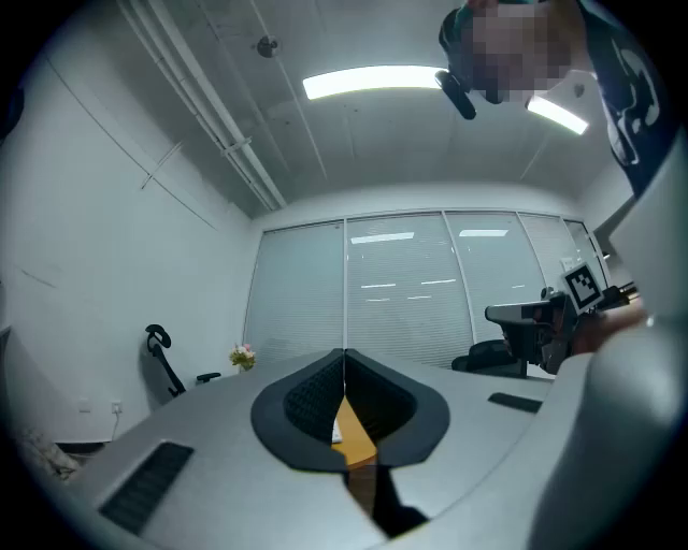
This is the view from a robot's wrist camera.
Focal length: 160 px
(1) how far is it point (332, 158) to point (230, 240)
Use centimeters.
Solution: Around 192 centimetres.
(2) Guess how far point (197, 332) is from the lens. Use centimeters.
Solution: Around 118 centimetres.
(3) what is distance between point (452, 259) and point (197, 332)
Use centimeters.
Solution: Around 256 centimetres.
(4) Point (452, 259) or point (325, 234): which one is nearer the camera?
Solution: Point (452, 259).
